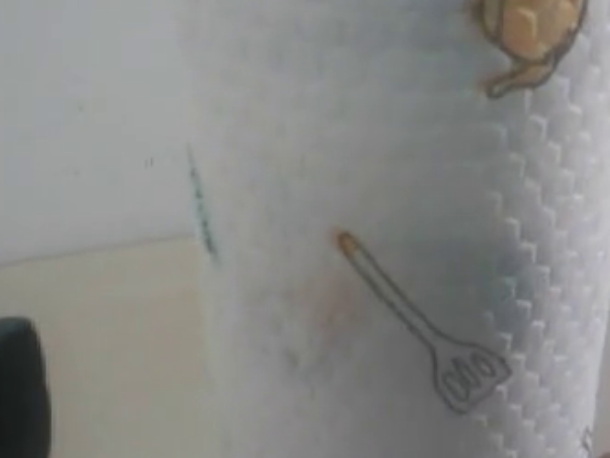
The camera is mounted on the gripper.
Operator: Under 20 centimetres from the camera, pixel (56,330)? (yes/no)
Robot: No.
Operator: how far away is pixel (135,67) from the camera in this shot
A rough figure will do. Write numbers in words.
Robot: Forty-four centimetres.
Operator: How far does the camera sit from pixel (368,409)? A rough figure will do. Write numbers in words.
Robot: Fifteen centimetres.
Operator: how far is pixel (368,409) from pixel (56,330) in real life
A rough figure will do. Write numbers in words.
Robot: Thirty-one centimetres.
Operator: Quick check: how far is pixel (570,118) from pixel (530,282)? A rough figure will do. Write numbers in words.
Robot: Three centimetres.
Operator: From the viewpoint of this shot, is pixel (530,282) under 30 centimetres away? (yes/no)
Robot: Yes.
